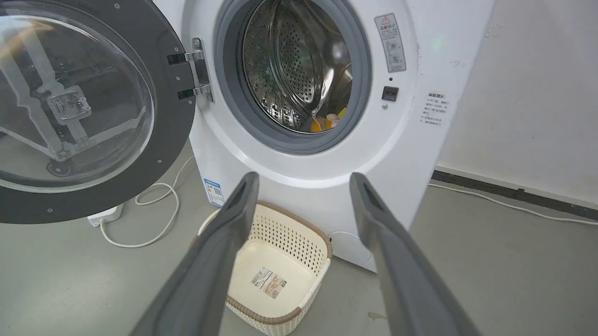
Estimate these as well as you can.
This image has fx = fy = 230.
Q: Compute the depth of the door at x=75, y=102 in camera coordinates. In centimeters, please.
A: approximately 34.3 cm
Q: The spot at x=204, y=126 is how far from the camera in centimeters?
A: approximately 60.1 cm
Q: how far away is the door at x=75, y=102 from the spot at x=509, y=102
In centimeters, please.
A: approximately 108.7 cm
Q: How far back from the lens is the spot at x=508, y=211 in centimeters?
A: approximately 79.2 cm
Q: Distance from camera: which is greater, the spot at x=282, y=106 or the spot at x=48, y=83?
A: the spot at x=282, y=106
Q: How much distance separates the camera from the spot at x=409, y=198 in centimeters?
A: approximately 42.9 cm
